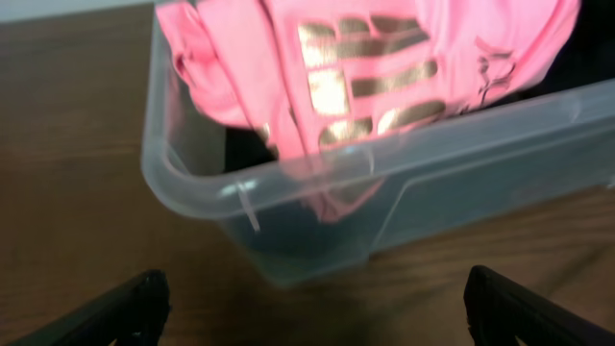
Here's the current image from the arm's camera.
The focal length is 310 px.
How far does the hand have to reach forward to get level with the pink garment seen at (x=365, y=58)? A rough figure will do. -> Close to 7 centimeters.
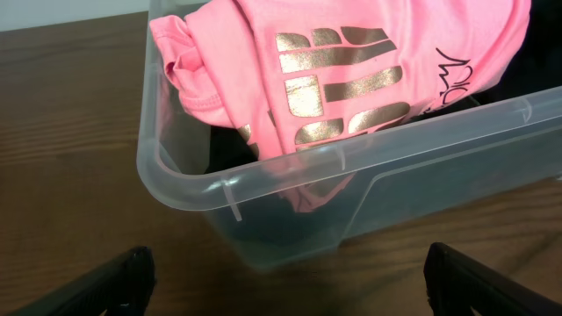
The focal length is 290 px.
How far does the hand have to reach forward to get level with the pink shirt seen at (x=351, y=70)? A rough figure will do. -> Close to 7 centimeters.
